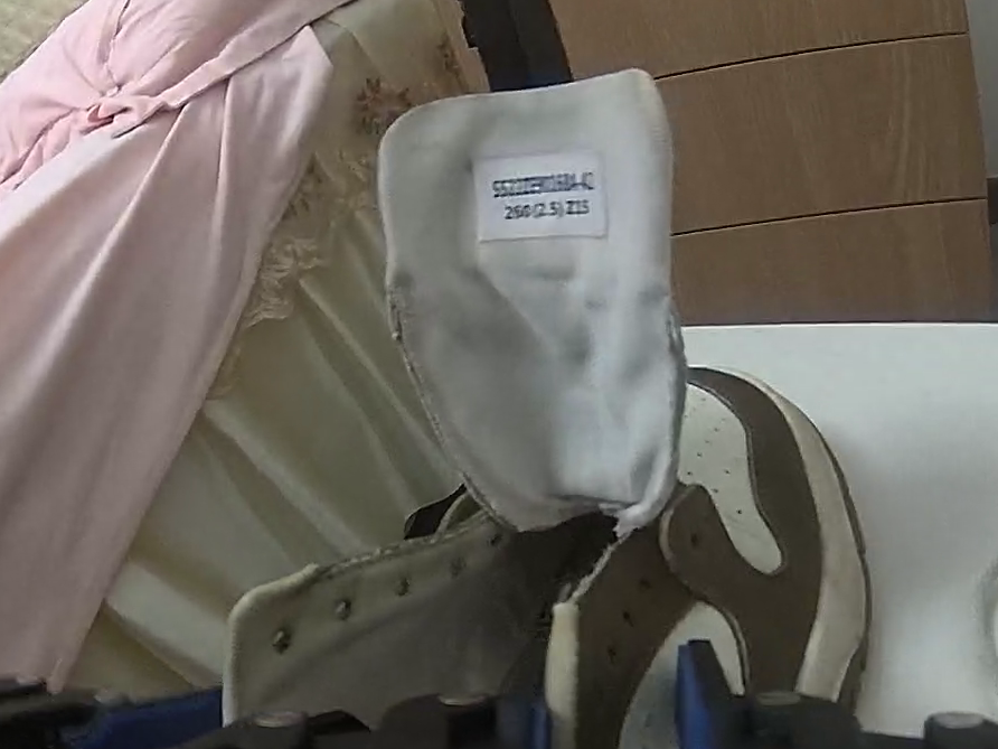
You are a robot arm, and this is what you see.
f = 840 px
- Estimate depth: the shoe at 752,563. Give it in inches.
- about 8.0 in
- The white tongue, length end to end (inches)?
- about 3.6 in
- What is the true 3D distance from the shoe at 752,563 to the white tongue at 523,205 (inches)?
- about 3.9 in
- How much distance separates the camera from the white tongue (inches)?
- about 6.6 in
